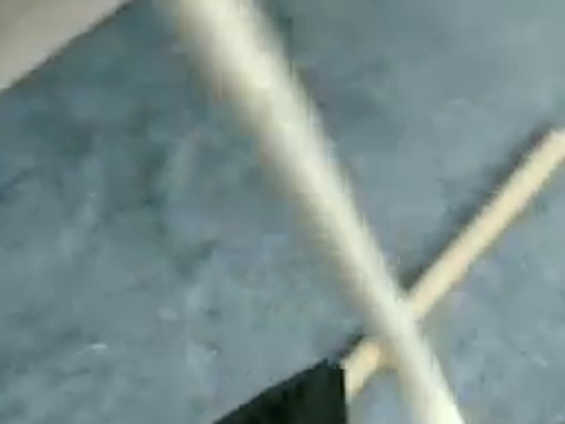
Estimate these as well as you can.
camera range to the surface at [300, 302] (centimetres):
18.7
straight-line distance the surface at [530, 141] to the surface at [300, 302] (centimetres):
5.9
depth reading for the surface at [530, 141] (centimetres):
20.2
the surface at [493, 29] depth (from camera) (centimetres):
20.2
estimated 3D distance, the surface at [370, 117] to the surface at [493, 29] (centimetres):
3.4
